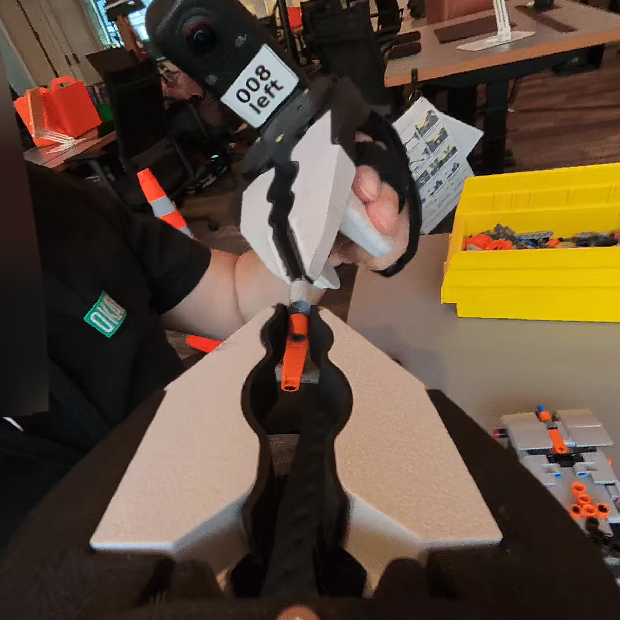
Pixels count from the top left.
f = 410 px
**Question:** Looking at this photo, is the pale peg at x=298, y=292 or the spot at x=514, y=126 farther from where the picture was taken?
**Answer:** The spot at x=514, y=126

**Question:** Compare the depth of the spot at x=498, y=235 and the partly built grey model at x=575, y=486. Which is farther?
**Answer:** The spot at x=498, y=235

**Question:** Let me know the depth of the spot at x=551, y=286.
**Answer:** About 46.1cm

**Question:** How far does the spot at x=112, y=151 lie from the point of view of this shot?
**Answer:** About 262.8cm

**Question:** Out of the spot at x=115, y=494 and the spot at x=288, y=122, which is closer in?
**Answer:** The spot at x=115, y=494

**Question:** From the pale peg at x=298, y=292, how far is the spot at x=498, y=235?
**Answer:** About 56.1cm

